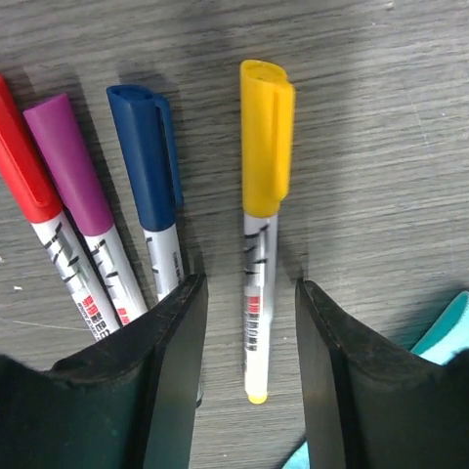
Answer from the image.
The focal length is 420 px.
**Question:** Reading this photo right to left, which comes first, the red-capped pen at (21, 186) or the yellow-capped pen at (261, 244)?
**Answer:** the yellow-capped pen

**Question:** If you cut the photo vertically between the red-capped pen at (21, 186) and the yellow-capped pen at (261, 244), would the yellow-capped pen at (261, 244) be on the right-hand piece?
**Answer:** yes

